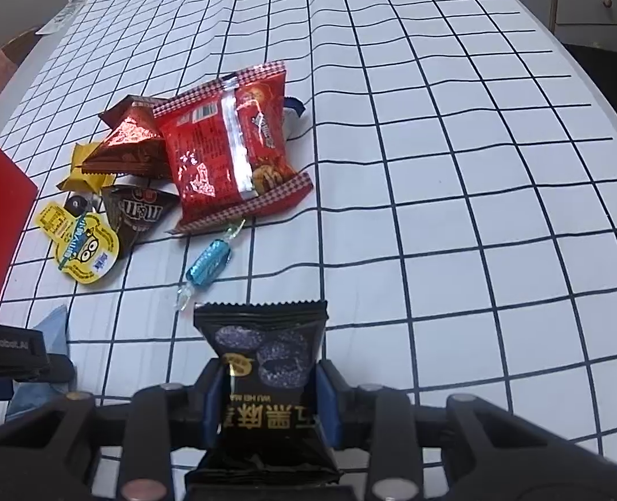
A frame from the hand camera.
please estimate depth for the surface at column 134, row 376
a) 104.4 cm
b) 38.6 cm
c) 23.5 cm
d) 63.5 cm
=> c
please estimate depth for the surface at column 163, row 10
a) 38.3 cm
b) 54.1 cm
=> b
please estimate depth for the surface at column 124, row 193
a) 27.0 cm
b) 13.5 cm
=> a
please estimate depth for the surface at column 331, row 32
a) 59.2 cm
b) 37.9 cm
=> b
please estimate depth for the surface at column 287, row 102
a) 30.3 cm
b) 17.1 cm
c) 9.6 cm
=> a
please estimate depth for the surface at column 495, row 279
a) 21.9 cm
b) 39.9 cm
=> a
